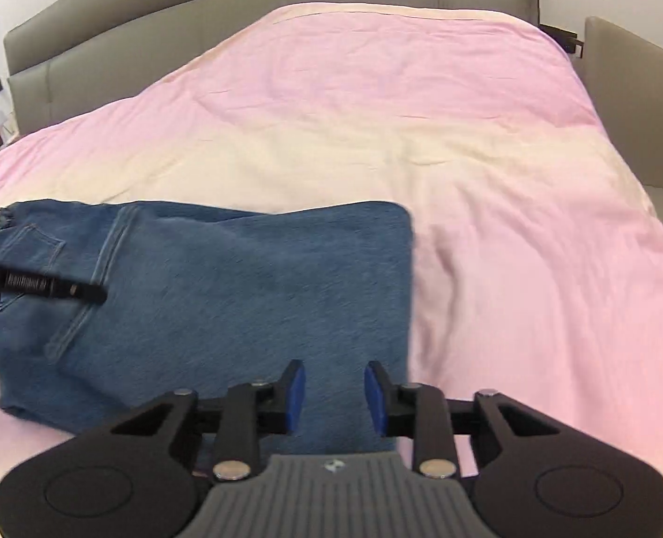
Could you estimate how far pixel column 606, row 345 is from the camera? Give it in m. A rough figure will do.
About 0.20 m

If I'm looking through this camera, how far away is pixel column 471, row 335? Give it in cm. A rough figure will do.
About 22 cm

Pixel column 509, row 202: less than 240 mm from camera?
No

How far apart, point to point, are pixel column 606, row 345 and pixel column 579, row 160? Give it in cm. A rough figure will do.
About 26 cm

